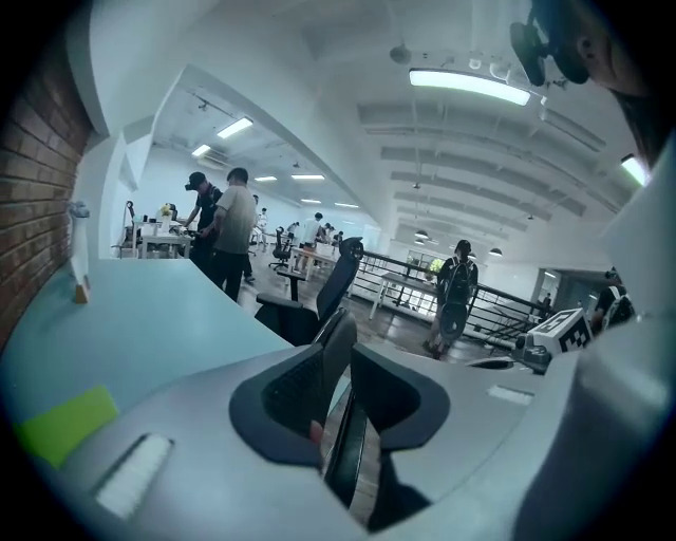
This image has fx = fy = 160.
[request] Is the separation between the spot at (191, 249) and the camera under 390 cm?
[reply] yes
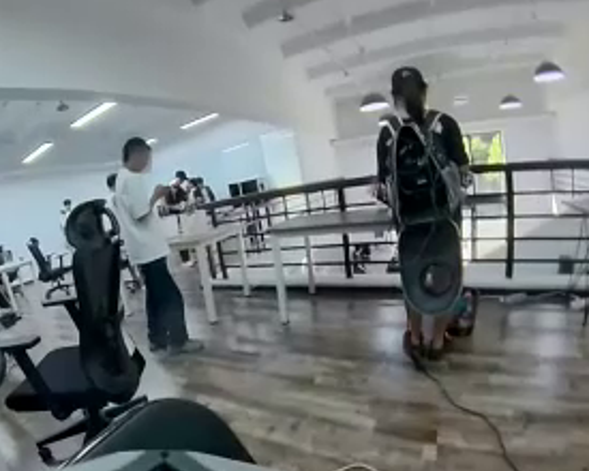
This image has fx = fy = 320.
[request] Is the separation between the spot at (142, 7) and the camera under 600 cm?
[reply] yes
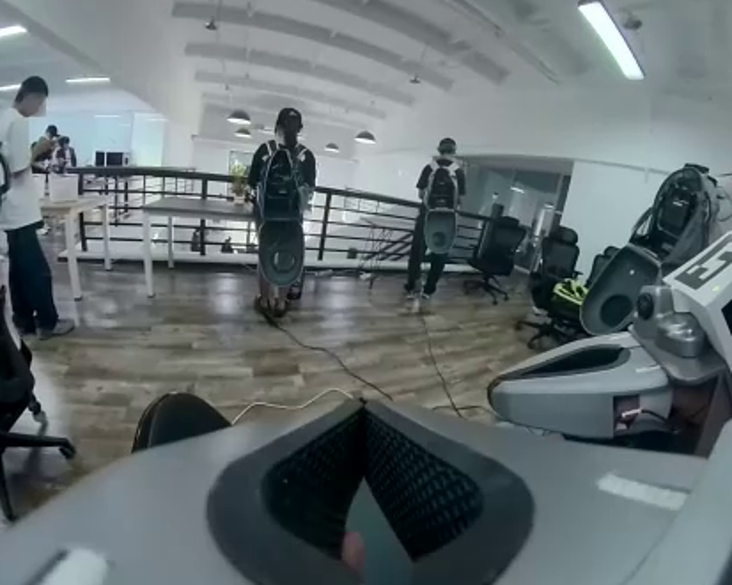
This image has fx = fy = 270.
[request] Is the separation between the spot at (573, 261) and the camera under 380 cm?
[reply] yes
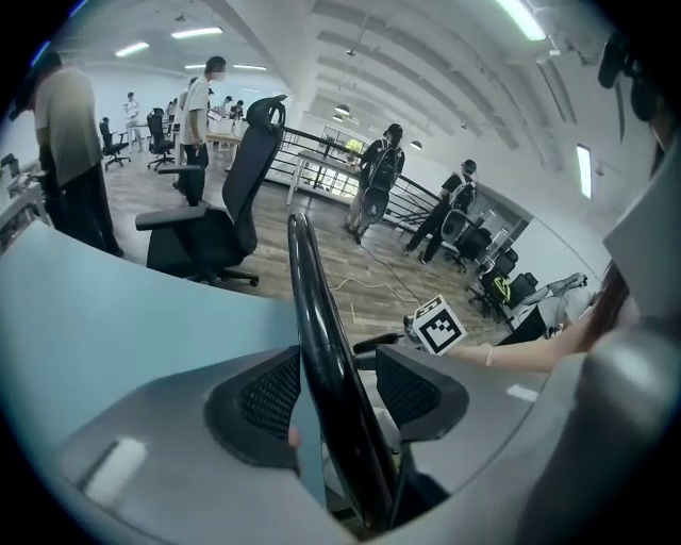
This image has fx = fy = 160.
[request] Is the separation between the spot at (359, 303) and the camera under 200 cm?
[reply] yes
